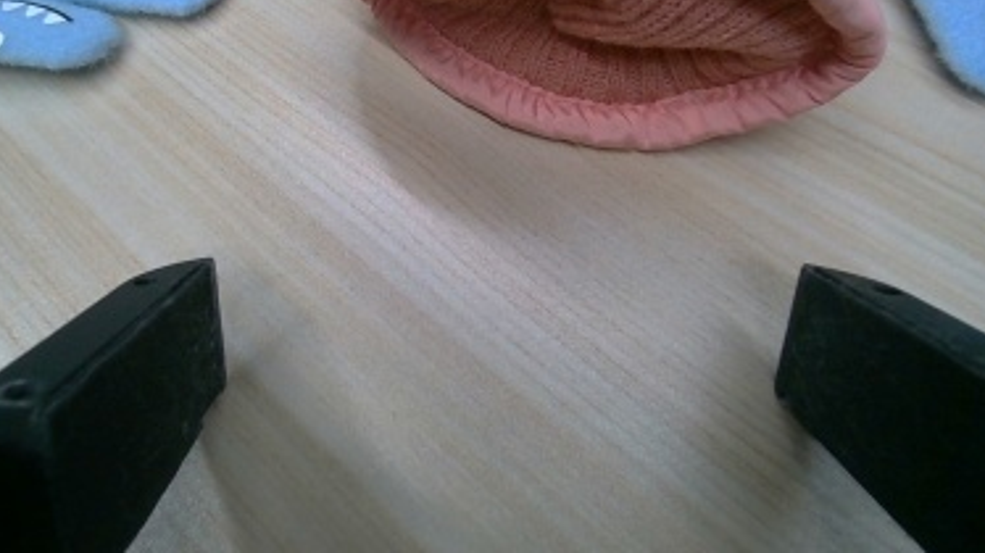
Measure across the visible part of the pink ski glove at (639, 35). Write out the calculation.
Actual size ~ 9.2 cm
Edges: (383, 35), (883, 35)
Size in the image = 883 - 383 = 500 px
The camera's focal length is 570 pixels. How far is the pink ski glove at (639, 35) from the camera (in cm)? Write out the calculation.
Distance from the camera = focal length * actual size / size in the image = 570 * 9.2 / 500 = 10.5 cm
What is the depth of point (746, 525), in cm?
8.7
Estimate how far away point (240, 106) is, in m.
0.123
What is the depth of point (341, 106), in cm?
12.3
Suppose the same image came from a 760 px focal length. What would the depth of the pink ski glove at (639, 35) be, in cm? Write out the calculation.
Distance from the camera = focal length * actual size / size in the image = 760 * 9.2 / 500 = 14.0 cm
